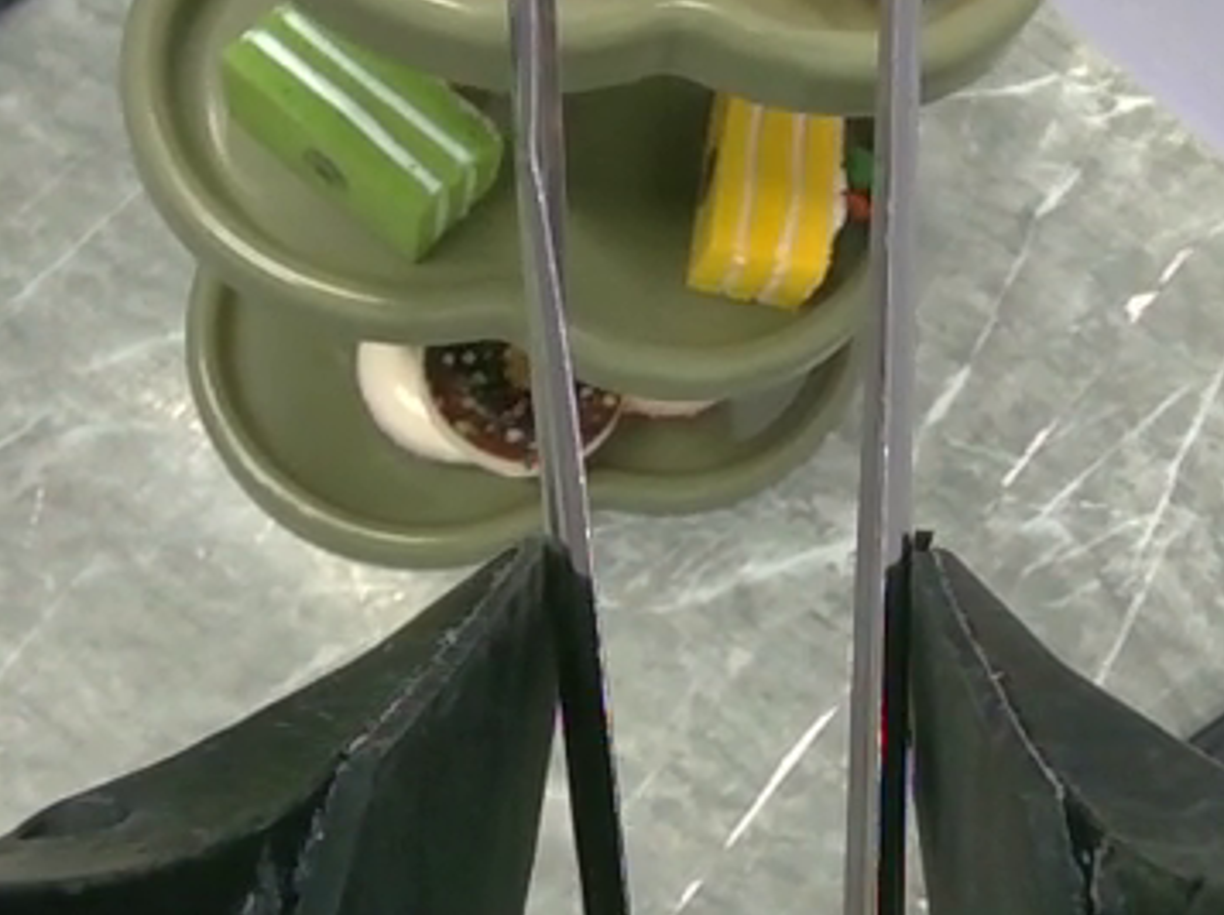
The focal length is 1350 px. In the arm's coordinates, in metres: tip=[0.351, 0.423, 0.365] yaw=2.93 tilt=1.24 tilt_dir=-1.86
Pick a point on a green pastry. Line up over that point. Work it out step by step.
Green pastry: pixel (389, 138)
Going straight down, the gripper lands at: (551, 796)
Error right in the picture ≈ -0.059 m
Error up in the picture ≈ 0.144 m
Picture right, in the arm's axes = (cos(yaw), sin(yaw)) = (cos(2.93), sin(2.93)) = (-0.978, 0.210)
Picture up, in the arm's axes = (-sin(yaw), cos(yaw)) = (-0.210, -0.978)
Move = error right * picture right + error up * picture up = -0.059 * (-0.978, 0.210) + 0.144 * (-0.210, -0.978) = (0.027, -0.153) m
Goal = tip + move = (0.351, 0.423) + (0.027, -0.153) = (0.378, 0.270) m
Length of the move = sqrt(0.027^2 + (-0.153)^2) = 0.155 m
Lined up before the move (within 0.02 m)? 0.155 >= 0.02, so no
